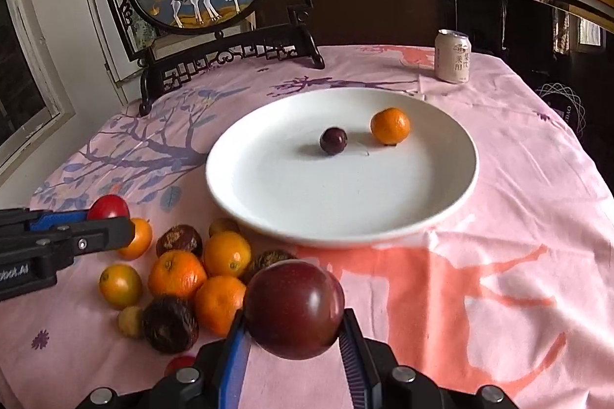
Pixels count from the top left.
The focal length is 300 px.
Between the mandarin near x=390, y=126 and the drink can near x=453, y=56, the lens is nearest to the mandarin.
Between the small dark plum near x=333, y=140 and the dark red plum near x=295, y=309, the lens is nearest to the dark red plum.
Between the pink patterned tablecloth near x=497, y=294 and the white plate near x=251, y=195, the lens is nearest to the pink patterned tablecloth.
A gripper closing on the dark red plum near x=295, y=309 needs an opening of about 3.5 centimeters.
